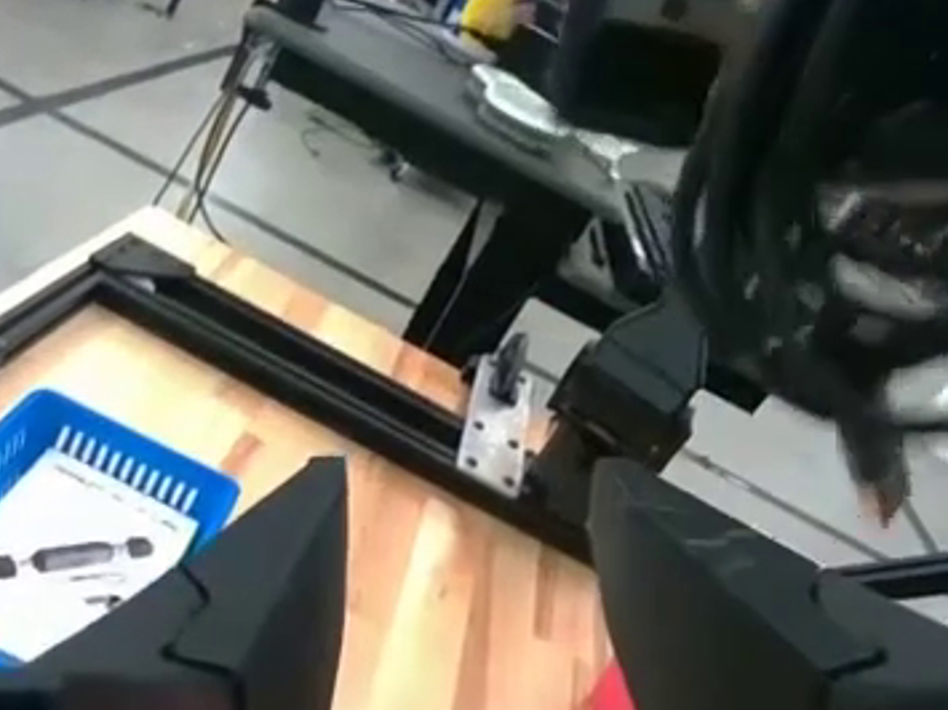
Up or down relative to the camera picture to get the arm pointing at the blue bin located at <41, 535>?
down
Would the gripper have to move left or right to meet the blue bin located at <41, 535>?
left
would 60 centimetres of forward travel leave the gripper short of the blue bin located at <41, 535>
nope
